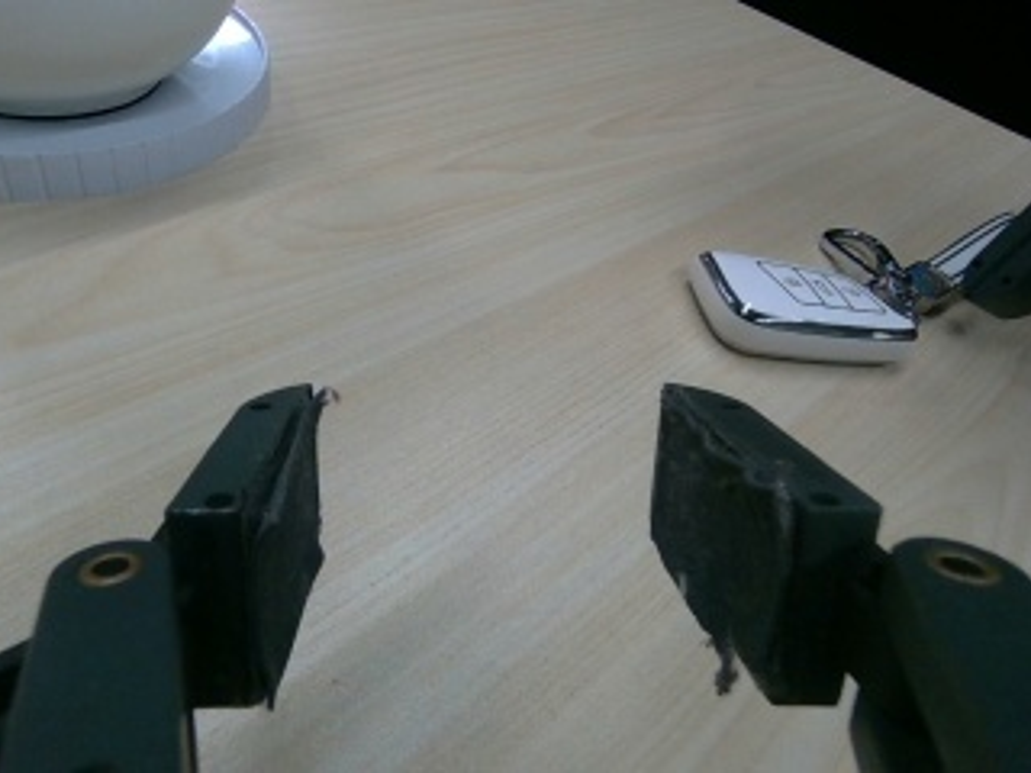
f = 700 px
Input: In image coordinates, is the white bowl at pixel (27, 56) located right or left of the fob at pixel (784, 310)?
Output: left
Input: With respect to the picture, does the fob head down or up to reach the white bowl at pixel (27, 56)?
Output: up
